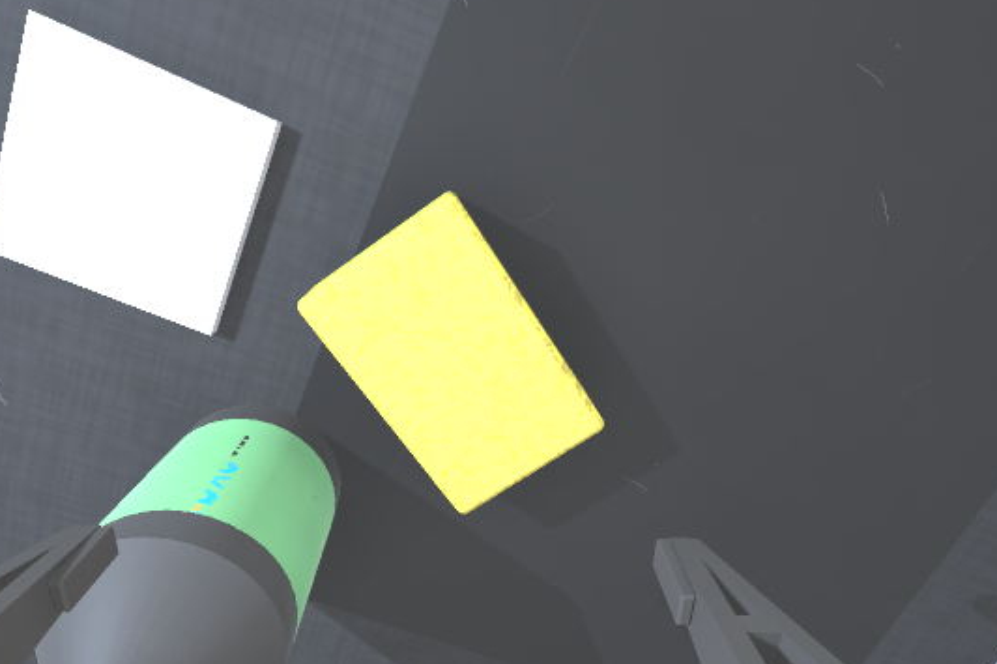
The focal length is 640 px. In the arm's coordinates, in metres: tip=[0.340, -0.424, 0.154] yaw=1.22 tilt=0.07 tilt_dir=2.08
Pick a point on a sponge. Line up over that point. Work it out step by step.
Sponge: at (451, 354)
Where the gripper would land: (414, 374)
Offset right in the image: about 0.012 m
Offset up in the image: about 0.008 m
Image right, in the arm's axes = (cos(yaw), sin(yaw)) = (cos(1.22), sin(1.22)) = (0.344, 0.939)
Image up, in the arm's axes = (-sin(yaw), cos(yaw)) = (-0.939, 0.344)
Move = offset right * image right + offset up * image up = 0.012 * (0.344, 0.939) + 0.008 * (-0.939, 0.344) = (-0.003, 0.014) m
New position = tip + move = (0.340, -0.424) + (-0.003, 0.014) = (0.337, -0.410) m
Length of the move = sqrt((-0.003)^2 + 0.014^2) = 0.014 m
Already lined up (within 0.02 m)? 0.014 < 0.02, so yes
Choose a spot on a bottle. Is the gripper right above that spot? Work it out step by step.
Bottle: at (178, 618)
Where the gripper would land: (414, 374)
Offset right in the image: about -0.053 m
Offset up in the image: about -0.039 m
Image right, in the arm's axes = (cos(yaw), sin(yaw)) = (cos(1.22), sin(1.22)) = (0.344, 0.939)
Image up, in the arm's axes = (-sin(yaw), cos(yaw)) = (-0.939, 0.344)
Move = offset right * image right + offset up * image up = -0.053 * (0.344, 0.939) + (-0.039) * (-0.939, 0.344) = (0.018, -0.063) m
New position = tip + move = (0.340, -0.424) + (0.018, -0.063) = (0.358, -0.487) m
Length of the move = sqrt(0.018^2 + (-0.063)^2) = 0.066 m
Lined up (within 0.02 m)? 0.066 >= 0.02, so no
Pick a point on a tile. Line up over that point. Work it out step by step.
Tile: at (126, 176)
Where the gripper would land: (414, 374)
Offset right in the image: about -0.097 m
Offset up in the image: about 0.059 m
Image right, in the arm's axes = (cos(yaw), sin(yaw)) = (cos(1.22), sin(1.22)) = (0.344, 0.939)
Image up, in the arm's axes = (-sin(yaw), cos(yaw)) = (-0.939, 0.344)
Move = offset right * image right + offset up * image up = -0.097 * (0.344, 0.939) + 0.059 * (-0.939, 0.344) = (-0.089, -0.071) m
New position = tip + move = (0.340, -0.424) + (-0.089, -0.071) = (0.251, -0.495) m
Length of the move = sqrt((-0.089)^2 + (-0.071)^2) = 0.114 m
Already lined up (within 0.02 m)? 0.114 >= 0.02, so no
